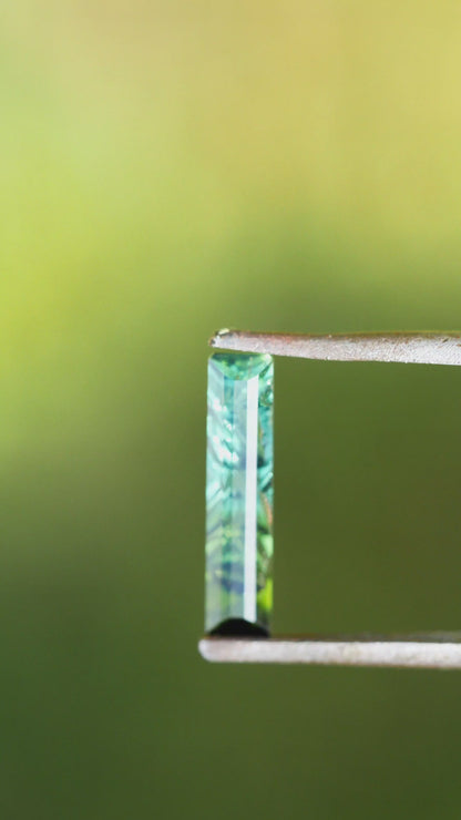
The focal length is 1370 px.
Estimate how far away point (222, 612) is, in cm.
7.3
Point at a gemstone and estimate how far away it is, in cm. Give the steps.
Location: (238, 493)
Opposite edges: (236, 633), (241, 354)
Span in pixels = √((241 - 236)² + (633 - 354)²) = 279 px
Real span ≈ 1.5 cm
Depth = focal length · real span / span in pixels = 1370 · 1.5 / 279 = 7.4 cm
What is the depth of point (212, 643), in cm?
7.0
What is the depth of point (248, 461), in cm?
7.4
